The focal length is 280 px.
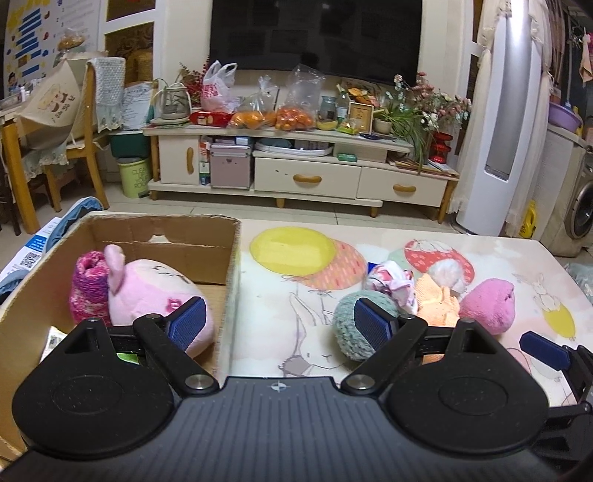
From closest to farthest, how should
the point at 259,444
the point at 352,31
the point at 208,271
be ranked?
the point at 259,444 → the point at 208,271 → the point at 352,31

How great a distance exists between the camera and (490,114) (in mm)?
1027

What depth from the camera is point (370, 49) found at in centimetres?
108.6

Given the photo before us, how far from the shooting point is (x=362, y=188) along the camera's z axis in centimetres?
126.9

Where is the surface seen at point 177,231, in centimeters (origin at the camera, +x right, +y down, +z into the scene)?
(-10.1, -1.7, 27.7)

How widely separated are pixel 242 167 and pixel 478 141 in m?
1.24

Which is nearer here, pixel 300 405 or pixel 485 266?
pixel 300 405

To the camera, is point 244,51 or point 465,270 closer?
point 465,270

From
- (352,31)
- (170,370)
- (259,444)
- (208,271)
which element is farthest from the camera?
(352,31)

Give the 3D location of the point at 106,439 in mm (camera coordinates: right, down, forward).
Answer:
(-34, 39, 39)

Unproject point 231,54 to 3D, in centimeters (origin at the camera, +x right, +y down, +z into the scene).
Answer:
(-23.3, -102.9, 122.8)

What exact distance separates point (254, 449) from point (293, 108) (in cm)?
137.4

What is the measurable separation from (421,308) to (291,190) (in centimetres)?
111.8

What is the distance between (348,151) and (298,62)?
1.742 feet

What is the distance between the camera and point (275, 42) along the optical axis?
45.58 inches

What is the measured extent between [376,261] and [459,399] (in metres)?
0.36

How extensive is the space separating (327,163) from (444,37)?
42.91 inches

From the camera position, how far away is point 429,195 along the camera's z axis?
1.21 meters

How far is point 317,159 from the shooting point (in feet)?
4.01

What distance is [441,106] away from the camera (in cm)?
115.7

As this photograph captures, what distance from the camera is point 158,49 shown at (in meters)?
1.29

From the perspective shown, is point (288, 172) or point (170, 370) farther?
point (288, 172)

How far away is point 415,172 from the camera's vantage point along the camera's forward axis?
1177mm
